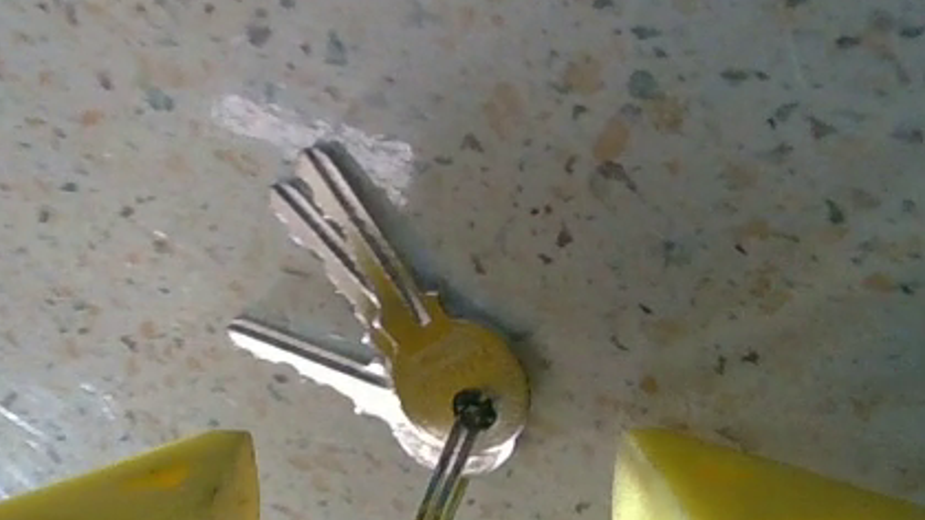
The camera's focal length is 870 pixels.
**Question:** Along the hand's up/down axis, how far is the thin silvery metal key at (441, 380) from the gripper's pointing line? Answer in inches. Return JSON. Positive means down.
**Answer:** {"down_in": -0.2}

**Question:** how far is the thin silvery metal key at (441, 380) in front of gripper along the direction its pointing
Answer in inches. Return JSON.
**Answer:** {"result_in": 0.4}

